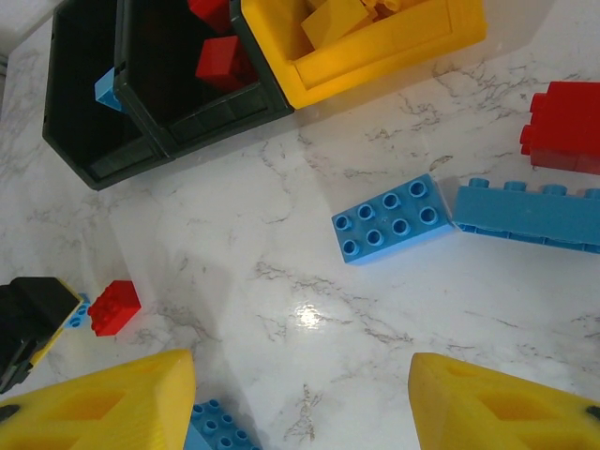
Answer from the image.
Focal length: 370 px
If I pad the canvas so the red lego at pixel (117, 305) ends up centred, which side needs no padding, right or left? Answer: Right.
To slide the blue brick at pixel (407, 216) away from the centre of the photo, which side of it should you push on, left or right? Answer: Left.
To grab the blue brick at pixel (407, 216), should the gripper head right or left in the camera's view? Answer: Right.
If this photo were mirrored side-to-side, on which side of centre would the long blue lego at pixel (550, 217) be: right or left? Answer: Left.
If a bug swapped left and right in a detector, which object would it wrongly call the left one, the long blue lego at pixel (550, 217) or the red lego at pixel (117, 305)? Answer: The long blue lego.
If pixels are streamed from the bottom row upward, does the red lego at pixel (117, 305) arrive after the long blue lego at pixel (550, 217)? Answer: No.
